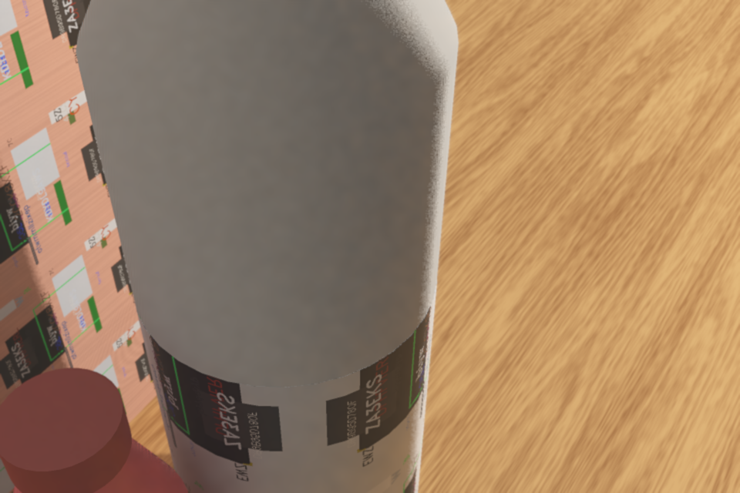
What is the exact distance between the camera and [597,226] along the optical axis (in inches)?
20.18

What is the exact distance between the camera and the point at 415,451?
0.967ft

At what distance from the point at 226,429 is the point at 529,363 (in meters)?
0.223

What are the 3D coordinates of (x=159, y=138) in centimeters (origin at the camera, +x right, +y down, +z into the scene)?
(-4.3, -2.2, 18.2)

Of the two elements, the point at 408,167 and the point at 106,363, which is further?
the point at 106,363

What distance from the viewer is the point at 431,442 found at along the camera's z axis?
403 mm

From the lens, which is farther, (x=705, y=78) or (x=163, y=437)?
(x=705, y=78)

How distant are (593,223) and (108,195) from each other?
0.288m

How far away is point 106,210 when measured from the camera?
339mm

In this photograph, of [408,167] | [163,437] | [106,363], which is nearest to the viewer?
[408,167]

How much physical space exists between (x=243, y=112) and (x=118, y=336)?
22.4cm

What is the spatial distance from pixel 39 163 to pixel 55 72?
0.031 metres

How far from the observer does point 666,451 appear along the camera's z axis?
402 millimetres

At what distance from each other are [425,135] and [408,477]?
14.3 centimetres

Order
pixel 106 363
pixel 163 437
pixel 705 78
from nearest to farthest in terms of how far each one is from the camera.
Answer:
pixel 106 363 → pixel 163 437 → pixel 705 78

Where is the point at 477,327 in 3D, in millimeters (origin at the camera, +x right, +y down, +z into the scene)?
(54, 41, 454)

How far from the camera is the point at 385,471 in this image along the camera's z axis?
0.277 m

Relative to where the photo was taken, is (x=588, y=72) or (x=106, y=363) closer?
(x=106, y=363)

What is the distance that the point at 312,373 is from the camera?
0.228m

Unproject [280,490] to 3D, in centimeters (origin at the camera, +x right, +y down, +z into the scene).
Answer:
(-2.6, 7.2, 26.3)

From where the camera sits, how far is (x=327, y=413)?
24.1 centimetres

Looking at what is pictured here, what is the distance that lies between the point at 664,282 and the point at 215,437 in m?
0.305

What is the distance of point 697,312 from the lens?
464 mm
